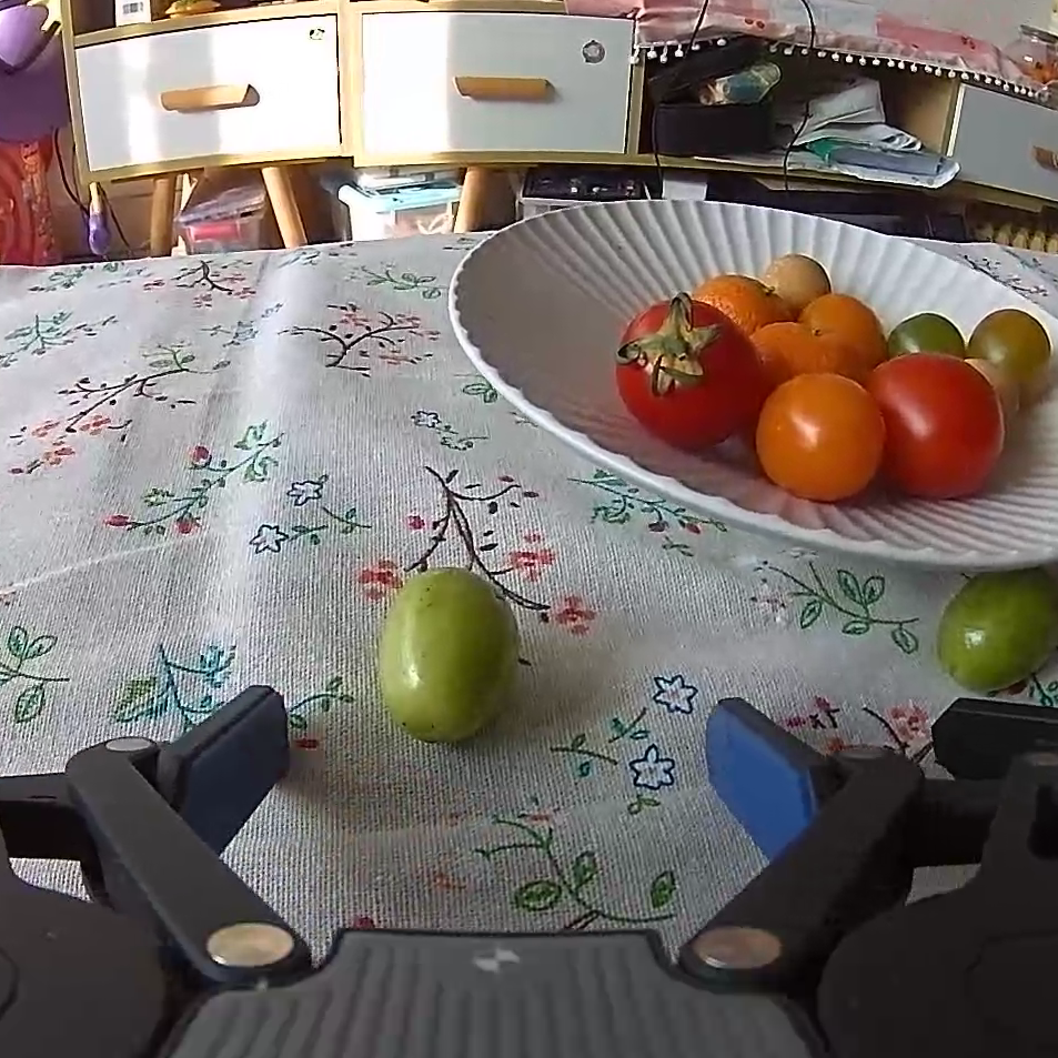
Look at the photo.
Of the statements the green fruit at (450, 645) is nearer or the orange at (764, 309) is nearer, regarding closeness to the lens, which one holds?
the green fruit is nearer
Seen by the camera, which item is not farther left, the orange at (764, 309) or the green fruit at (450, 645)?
the orange
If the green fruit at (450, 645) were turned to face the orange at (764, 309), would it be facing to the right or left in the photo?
right
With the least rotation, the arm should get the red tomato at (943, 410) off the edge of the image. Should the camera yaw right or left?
left
